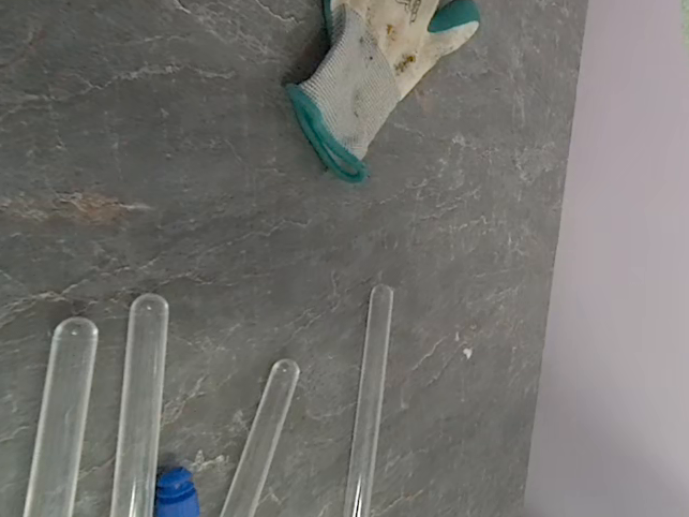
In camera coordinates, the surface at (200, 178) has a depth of 35.1cm.
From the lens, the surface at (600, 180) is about 75.0cm away.
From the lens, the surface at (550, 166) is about 69.4cm away.
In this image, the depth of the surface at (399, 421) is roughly 51.3cm.
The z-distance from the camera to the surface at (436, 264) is 52.9cm.
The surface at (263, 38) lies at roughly 36.7cm from the camera.
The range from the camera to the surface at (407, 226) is 49.2cm.
